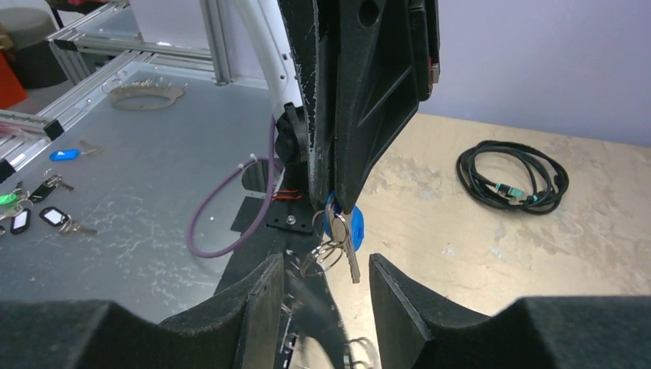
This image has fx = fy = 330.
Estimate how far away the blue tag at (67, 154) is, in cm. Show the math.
Physical size ≈ 4.8 cm
Endpoints: (50, 156), (79, 154)
Size in the image = √((79 − 50)² + (156 − 154)²) = 29 px
Depth = focal length × physical size ÷ size in the image = 330 × 4.8 ÷ 29 = 54.6 cm
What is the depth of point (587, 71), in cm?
60.9
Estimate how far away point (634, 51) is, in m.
0.574
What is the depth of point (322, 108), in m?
0.141
